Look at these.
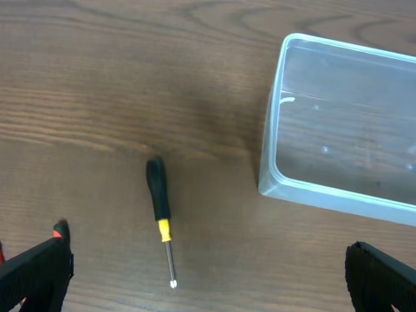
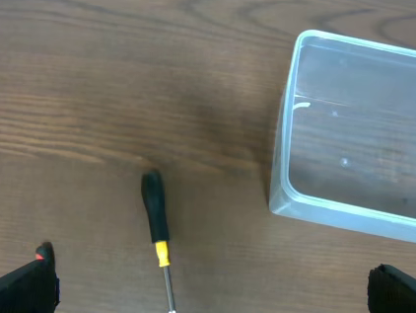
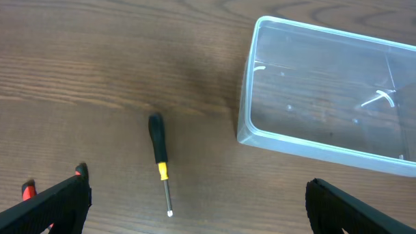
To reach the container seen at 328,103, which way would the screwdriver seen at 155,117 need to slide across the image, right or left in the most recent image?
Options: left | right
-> right
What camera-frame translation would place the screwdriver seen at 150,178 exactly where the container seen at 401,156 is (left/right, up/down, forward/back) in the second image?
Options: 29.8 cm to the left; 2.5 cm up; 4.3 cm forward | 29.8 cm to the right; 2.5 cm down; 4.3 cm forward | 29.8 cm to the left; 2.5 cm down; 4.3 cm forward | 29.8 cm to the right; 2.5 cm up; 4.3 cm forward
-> 29.8 cm to the right; 2.5 cm up; 4.3 cm forward
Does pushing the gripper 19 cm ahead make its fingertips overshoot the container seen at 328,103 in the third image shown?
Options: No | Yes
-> No
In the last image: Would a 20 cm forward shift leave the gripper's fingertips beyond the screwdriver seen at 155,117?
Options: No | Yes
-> No
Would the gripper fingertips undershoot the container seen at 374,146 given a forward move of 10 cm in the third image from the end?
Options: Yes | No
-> Yes
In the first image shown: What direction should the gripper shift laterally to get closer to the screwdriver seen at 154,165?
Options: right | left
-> left
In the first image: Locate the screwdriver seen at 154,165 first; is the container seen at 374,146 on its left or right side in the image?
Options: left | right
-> right
